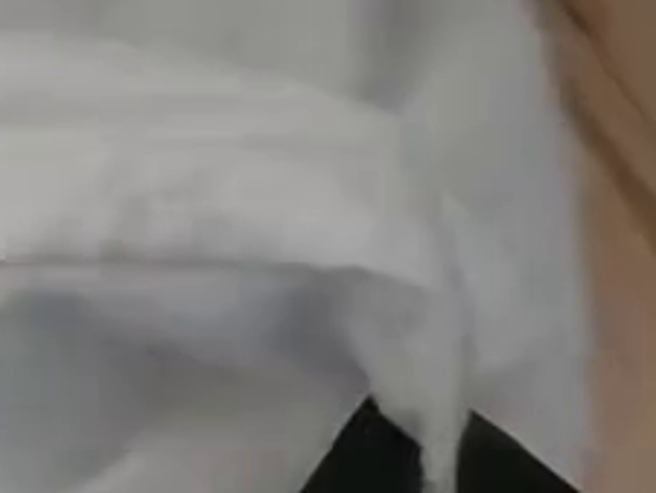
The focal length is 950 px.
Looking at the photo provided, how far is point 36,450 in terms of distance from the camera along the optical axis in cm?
18.7

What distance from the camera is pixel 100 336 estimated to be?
0.18m

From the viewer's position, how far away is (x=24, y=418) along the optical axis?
186 millimetres

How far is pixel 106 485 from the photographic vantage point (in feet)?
0.60

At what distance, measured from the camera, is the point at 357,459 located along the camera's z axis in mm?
87

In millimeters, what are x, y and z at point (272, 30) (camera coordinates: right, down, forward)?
(-12, -48, 212)

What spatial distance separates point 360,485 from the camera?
0.08m

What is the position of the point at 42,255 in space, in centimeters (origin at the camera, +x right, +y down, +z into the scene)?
(-5.4, 0.2, 18.0)

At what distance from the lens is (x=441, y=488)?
8.6 cm

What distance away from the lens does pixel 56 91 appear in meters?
0.20

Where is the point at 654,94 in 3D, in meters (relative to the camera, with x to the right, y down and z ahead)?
(0.085, -0.039, 0.246)

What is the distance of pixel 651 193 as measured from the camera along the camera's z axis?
0.774 ft
